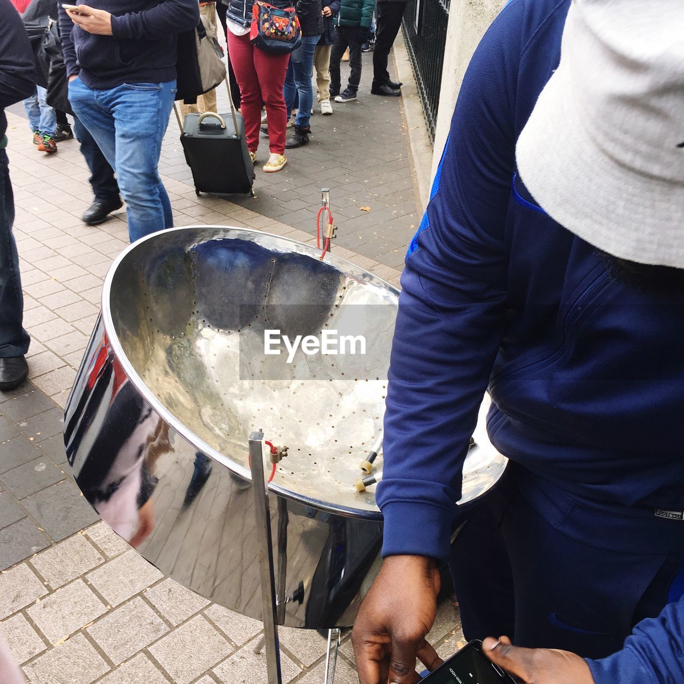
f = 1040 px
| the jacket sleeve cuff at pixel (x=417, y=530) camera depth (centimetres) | 140.2 |
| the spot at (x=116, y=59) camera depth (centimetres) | 259.3 |
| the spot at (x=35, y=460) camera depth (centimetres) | 230.3 |
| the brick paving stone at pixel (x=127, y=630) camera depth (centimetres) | 197.8 |
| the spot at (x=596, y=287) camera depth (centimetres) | 135.8 |
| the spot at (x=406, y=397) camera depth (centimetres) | 143.6 |
